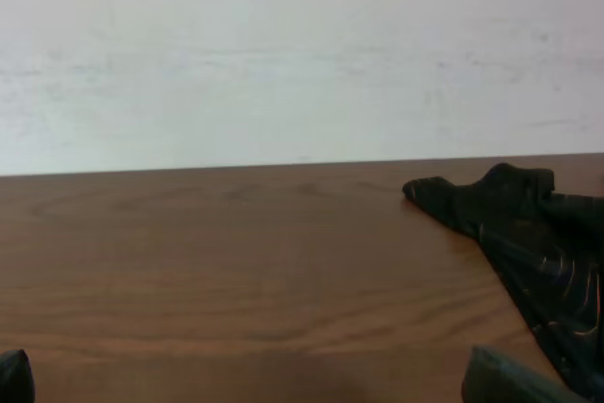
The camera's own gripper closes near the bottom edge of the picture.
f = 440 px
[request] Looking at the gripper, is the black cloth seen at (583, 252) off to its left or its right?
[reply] My answer: right.
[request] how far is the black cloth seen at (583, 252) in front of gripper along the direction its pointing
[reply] I'd say 11 in.
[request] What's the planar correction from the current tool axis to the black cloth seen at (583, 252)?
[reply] The gripper should go 12 in to the right and 5 in down.
